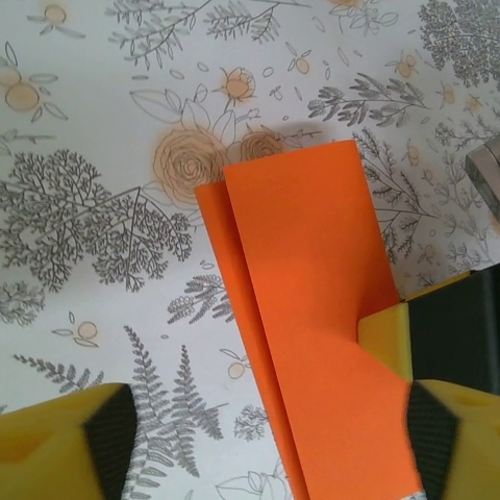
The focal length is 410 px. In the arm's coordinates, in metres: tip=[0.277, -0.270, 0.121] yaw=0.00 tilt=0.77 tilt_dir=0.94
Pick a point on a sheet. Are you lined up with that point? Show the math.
Sheet: at (79, 115)
Spot straight below the gripper: (154, 357)
Offset right in the picture ~ -0.037 m
Offset up in the picture ~ 0.108 m
Picture right, in the arm's axes = (cos(yaw), sin(yaw)) = (cos(0.00), sin(0.00)) = (1.000, 0.000)
Picture up, in the arm's axes = (-sin(yaw), cos(yaw)) = (0.000, 1.000)
Move = offset right * picture right + offset up * picture up = -0.037 * (1.000, 0.000) + 0.108 * (0.000, 1.000) = (-0.037, 0.108) m
Goal = tip + move = (0.277, -0.270) + (-0.037, 0.108) = (0.240, -0.162) m
Distance to move = sqrt((-0.037)**2 + 0.108**2) = 0.114 m
Lined up (within 0.02 m)? 0.114 >= 0.02, so no
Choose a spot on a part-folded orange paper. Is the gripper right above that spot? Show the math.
Part-folded orange paper: at (291, 219)
Spot straight below the gripper: (154, 357)
Offset right in the picture ~ 0.062 m
Offset up in the picture ~ 0.066 m
Picture right, in the arm's axes = (cos(yaw), sin(yaw)) = (cos(0.00), sin(0.00)) = (1.000, 0.000)
Picture up, in the arm's axes = (-sin(yaw), cos(yaw)) = (0.000, 1.000)
Move = offset right * picture right + offset up * picture up = 0.062 * (1.000, 0.000) + 0.066 * (0.000, 1.000) = (0.062, 0.066) m
Goal = tip + move = (0.277, -0.270) + (0.062, 0.066) = (0.339, -0.204) m
Distance to move = sqrt(0.062**2 + 0.066**2) = 0.091 m
Lined up (within 0.02 m)? 0.091 >= 0.02, so no
